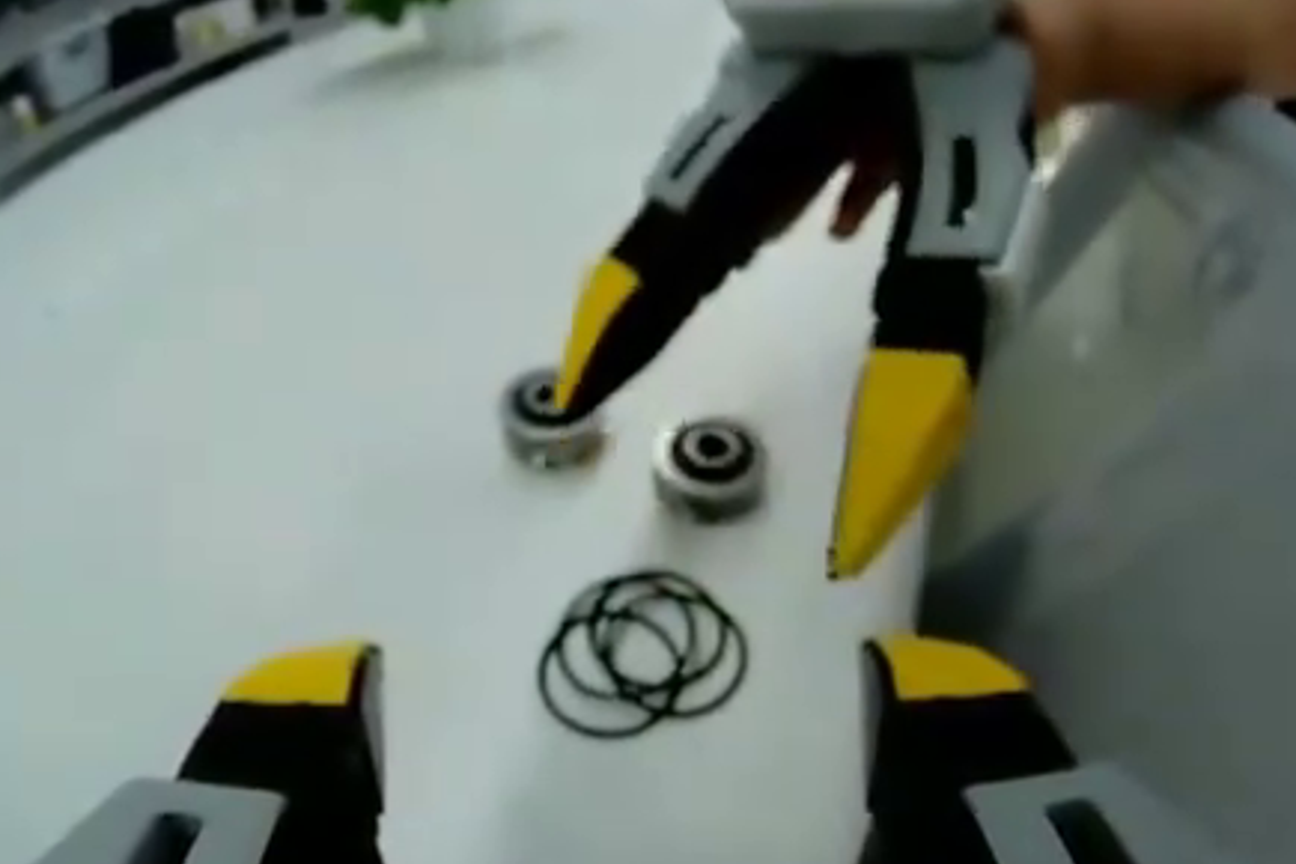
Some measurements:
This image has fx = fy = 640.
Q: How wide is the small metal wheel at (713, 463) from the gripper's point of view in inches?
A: About 1.5 inches.
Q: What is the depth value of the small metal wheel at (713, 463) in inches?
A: Roughly 8.5 inches.
